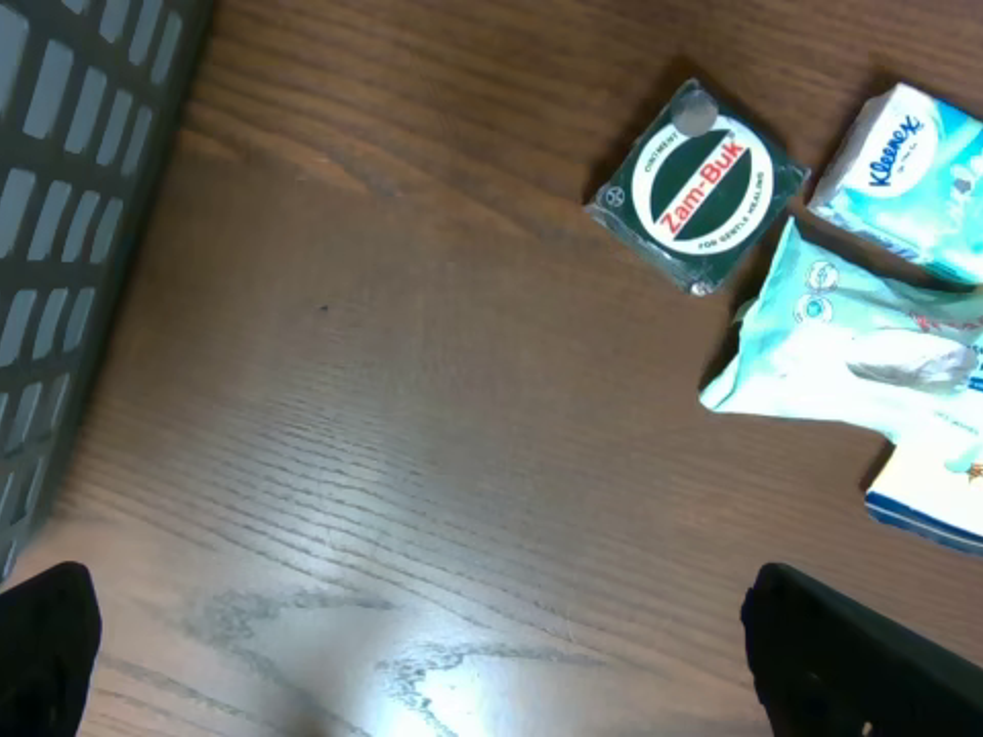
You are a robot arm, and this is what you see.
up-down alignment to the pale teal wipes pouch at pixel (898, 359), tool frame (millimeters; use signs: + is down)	37
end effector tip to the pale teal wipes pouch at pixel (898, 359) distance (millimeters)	251
